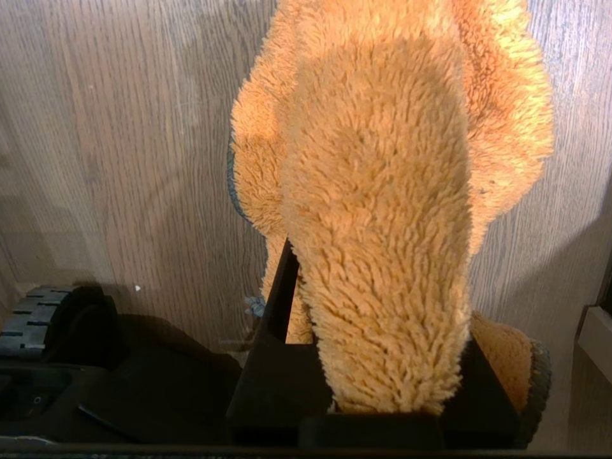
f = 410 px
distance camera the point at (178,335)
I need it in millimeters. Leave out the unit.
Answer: 574
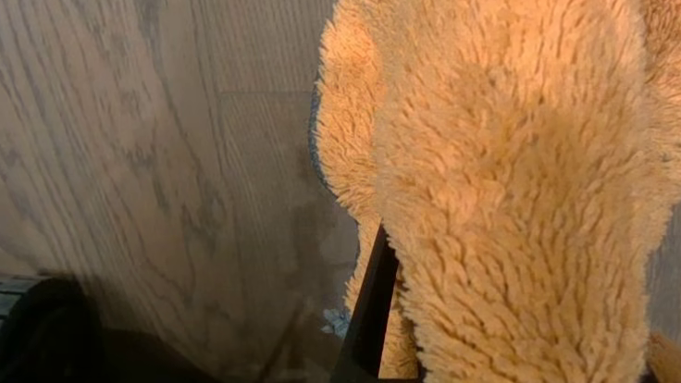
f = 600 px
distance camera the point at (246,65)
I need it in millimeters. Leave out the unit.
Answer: 467
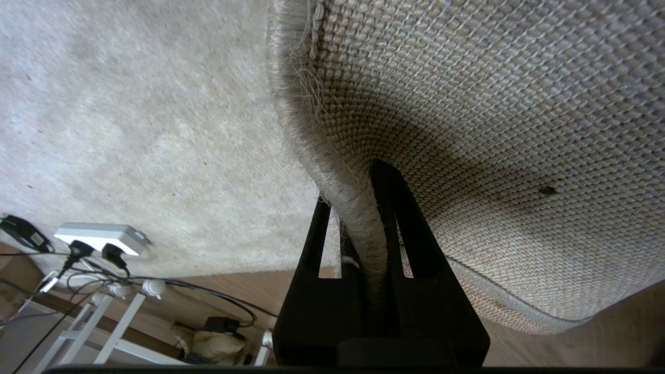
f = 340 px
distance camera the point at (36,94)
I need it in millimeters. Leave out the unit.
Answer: 337
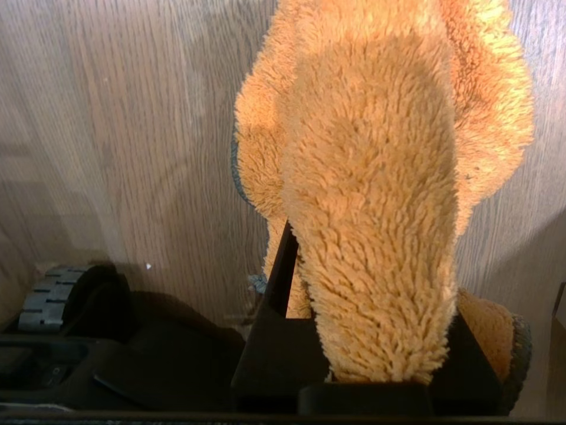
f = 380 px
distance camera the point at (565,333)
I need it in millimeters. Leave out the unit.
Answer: 517
